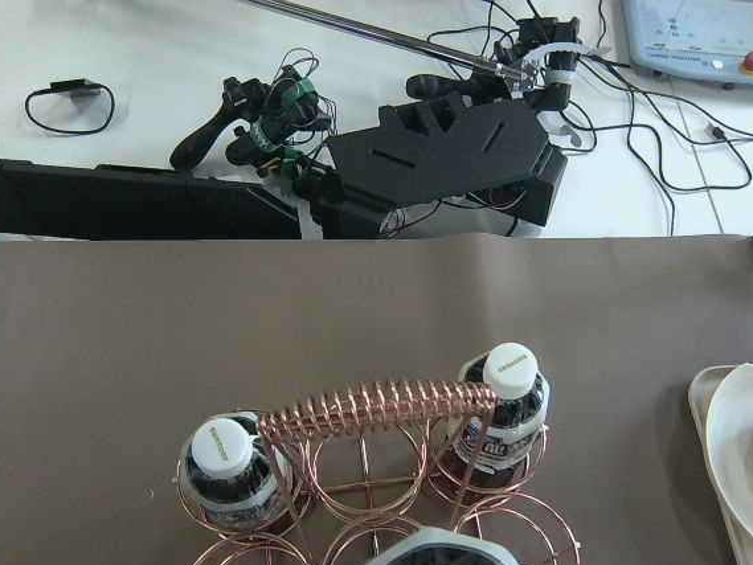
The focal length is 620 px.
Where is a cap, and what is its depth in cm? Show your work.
Pixel: (220, 443)
Edge pixels: (200, 427), (243, 470)
Span in pixels = sqrt((243 - 200)^2 + (470 - 427)^2) = 61 px
Real span: about 3.2 cm
Depth = focal length * real span / span in pixels = 620 * 3.2 / 61 = 32.5 cm
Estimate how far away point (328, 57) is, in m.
0.916
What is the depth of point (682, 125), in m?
0.900
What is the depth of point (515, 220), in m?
0.793
